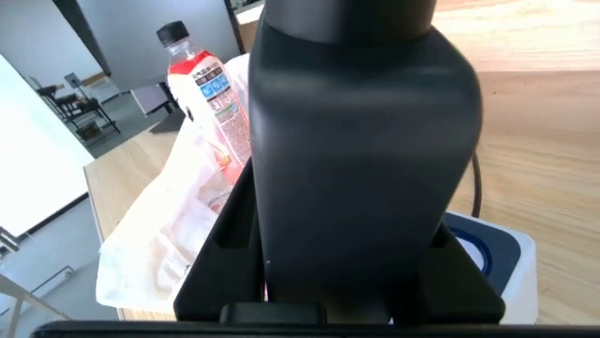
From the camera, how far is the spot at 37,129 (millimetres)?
2725 mm.
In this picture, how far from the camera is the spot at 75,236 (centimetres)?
245.1 cm.
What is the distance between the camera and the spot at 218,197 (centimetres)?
43.2 cm.
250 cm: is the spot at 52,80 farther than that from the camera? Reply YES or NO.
YES.
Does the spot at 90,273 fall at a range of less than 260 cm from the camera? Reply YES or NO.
YES.
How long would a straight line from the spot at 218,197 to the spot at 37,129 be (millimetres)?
3204 mm.
